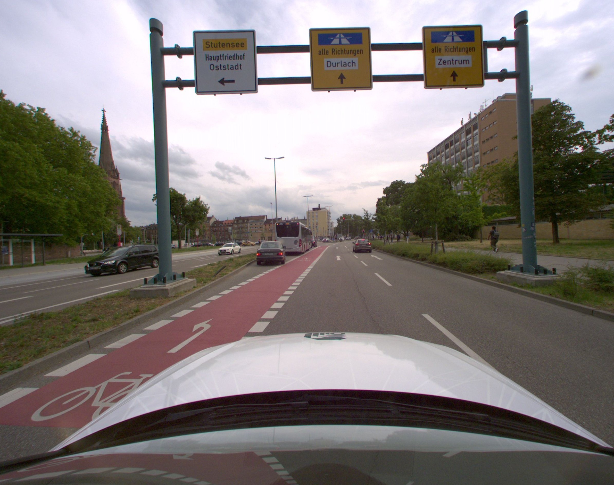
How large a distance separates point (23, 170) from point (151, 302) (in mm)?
27054

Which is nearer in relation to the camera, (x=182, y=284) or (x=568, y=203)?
(x=182, y=284)

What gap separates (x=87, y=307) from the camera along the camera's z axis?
588 cm

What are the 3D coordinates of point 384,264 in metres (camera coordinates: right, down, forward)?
(4.37, 1.24, 13.81)

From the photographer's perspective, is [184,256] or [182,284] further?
[184,256]

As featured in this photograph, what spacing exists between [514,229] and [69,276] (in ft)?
157

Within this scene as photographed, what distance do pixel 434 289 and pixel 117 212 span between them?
57.5m

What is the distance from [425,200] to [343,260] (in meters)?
6.67

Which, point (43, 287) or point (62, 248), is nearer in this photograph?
point (43, 287)

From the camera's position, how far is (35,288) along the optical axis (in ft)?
37.2

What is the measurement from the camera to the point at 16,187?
2256cm

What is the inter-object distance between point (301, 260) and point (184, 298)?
11.7m

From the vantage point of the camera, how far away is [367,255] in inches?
848

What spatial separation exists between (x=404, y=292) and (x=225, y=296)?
492 centimetres

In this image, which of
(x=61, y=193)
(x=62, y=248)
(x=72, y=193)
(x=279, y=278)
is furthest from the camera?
(x=62, y=248)

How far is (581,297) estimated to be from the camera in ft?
16.8

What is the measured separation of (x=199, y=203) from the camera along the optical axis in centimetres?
4711

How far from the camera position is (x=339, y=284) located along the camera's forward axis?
27.7ft

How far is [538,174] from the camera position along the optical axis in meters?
17.5

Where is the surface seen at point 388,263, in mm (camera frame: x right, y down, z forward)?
(4915, 1224, 14675)

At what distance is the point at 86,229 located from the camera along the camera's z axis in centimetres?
4426

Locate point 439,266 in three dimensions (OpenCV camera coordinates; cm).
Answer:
(616, 111, 1124)

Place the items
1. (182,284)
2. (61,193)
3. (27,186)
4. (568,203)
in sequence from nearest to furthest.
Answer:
(182,284) → (568,203) → (27,186) → (61,193)
